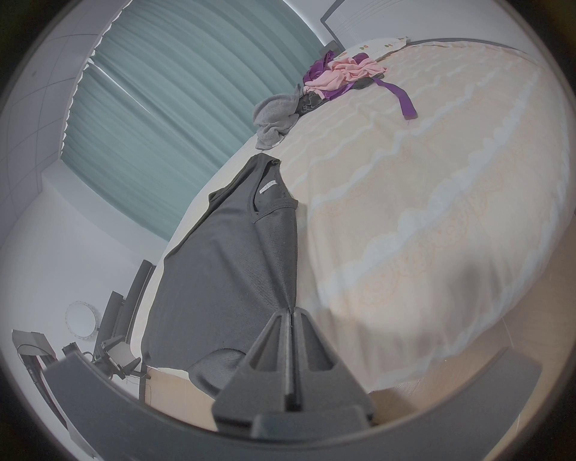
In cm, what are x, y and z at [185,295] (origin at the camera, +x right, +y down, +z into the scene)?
(-18.6, 11.8, 24.0)

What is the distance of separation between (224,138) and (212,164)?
1.091 feet

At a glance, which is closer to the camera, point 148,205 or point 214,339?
point 214,339

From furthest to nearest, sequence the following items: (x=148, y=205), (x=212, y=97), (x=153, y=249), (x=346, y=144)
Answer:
(x=153, y=249) > (x=148, y=205) > (x=212, y=97) > (x=346, y=144)

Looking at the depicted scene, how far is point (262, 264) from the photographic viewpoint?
150 mm

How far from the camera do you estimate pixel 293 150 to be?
0.284 meters

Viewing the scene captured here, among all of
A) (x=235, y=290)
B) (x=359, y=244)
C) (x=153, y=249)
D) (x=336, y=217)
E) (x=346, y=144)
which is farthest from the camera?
(x=153, y=249)

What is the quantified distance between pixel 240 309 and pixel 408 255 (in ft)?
0.480

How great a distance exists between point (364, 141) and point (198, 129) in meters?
1.769

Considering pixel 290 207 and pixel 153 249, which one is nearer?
pixel 290 207

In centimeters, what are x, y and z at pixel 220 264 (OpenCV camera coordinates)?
(-9.7, 4.8, 21.1)

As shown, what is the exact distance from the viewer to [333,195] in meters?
0.145

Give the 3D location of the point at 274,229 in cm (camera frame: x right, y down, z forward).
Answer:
(-1.2, -0.1, 15.0)

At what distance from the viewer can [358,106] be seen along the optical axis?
0.226 m

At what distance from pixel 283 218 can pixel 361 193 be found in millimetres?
76

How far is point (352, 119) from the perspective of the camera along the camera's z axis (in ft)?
0.693

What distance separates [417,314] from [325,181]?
0.480 ft

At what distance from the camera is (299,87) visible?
0.438 meters

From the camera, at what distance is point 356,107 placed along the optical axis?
0.227m

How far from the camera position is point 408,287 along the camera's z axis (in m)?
0.070

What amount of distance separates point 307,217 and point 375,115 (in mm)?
191

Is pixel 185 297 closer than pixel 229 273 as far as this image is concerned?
No

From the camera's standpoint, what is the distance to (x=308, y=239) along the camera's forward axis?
136mm
